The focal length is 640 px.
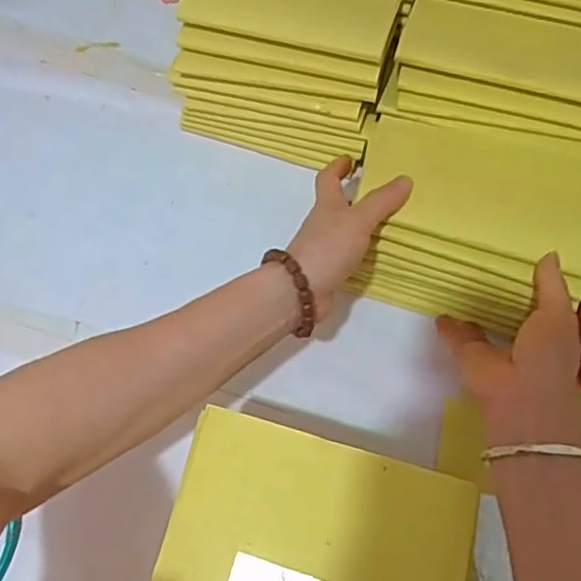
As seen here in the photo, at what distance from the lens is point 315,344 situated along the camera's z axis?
0.501 m

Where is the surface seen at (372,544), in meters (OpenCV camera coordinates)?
(0.044, 0.137, 0.356)

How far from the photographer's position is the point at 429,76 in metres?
0.493

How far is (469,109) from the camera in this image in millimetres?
500

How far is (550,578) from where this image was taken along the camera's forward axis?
319 millimetres

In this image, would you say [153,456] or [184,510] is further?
[153,456]

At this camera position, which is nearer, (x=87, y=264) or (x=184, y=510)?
(x=184, y=510)

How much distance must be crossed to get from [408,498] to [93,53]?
19.72 inches

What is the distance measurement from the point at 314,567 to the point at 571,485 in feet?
0.457

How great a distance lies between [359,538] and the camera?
0.358 metres

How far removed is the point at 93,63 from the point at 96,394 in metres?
0.408

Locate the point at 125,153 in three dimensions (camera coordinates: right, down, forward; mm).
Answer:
(-150, -125, 579)

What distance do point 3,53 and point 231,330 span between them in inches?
17.12

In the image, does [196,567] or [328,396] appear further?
[328,396]

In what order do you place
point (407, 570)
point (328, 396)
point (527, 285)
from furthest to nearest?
point (328, 396)
point (527, 285)
point (407, 570)

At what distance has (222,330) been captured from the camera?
362 mm

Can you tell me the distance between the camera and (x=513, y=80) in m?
0.487

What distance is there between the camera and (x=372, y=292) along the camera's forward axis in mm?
506

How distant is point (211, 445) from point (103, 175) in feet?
0.988

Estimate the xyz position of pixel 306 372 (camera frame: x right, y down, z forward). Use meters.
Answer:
(0.012, 0.063, 0.498)

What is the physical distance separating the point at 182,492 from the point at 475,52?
37.4cm

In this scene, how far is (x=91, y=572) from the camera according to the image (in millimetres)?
438

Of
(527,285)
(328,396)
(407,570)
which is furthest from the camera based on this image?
(328,396)
